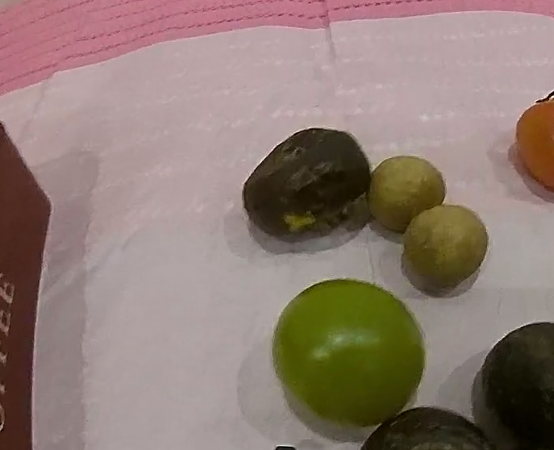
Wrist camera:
Question: How far does the spot at (267,22) lie from the point of view of this shot in centimetres?
Answer: 25.3 centimetres

Question: Estimate the camera's range to the spot at (101,135). Use centimetres.
Answer: 21.6 centimetres

Question: The spot at (413,257) and the spot at (366,218): which is further from the camera?
Answer: The spot at (366,218)

Question: Quick sanity check: the spot at (399,382) more than 20 centimetres out from the camera?
Answer: No

Question: For this image, determine the depth of the spot at (105,192). Use centimetres.
Answer: 19.2 centimetres

